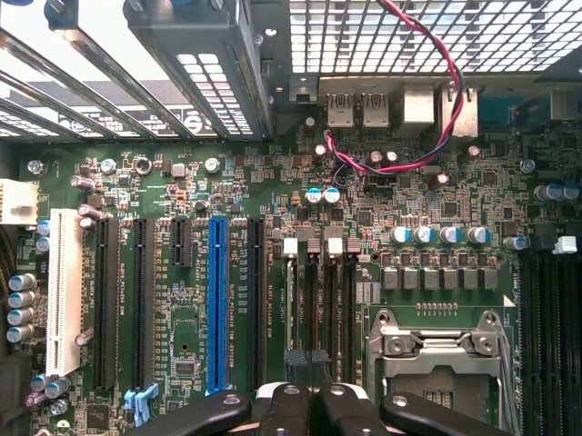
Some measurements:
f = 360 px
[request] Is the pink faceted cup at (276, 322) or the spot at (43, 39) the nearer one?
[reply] no pink faceted cup in this image
[request] Could you tell me how far apart the motherboard at (227, 194) and the spot at (390, 177) really are, in m? No need to be exact. Digits only.
[reply] 0.09
